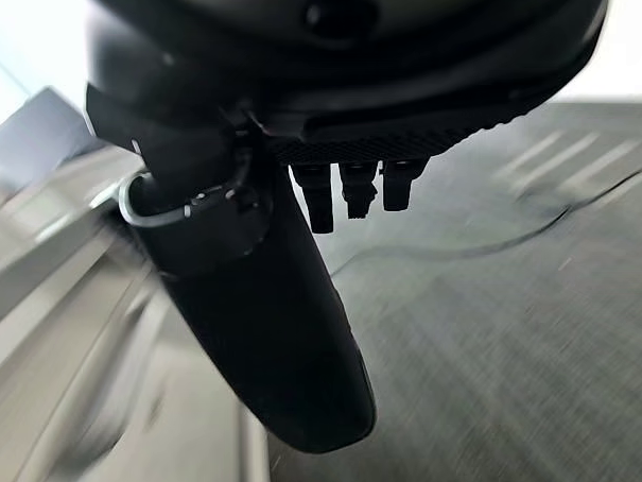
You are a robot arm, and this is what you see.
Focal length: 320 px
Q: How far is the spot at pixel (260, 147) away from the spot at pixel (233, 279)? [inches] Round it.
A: Somewhere around 1in.
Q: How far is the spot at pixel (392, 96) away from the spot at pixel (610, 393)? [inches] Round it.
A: Somewhere around 10in.
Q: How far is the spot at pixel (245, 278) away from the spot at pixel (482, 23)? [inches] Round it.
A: Somewhere around 2in.
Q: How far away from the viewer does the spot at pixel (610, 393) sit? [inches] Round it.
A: Approximately 7in.
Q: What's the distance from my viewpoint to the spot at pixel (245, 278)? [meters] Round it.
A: 0.06m, roughly.
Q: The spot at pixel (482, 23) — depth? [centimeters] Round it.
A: The depth is 4cm.
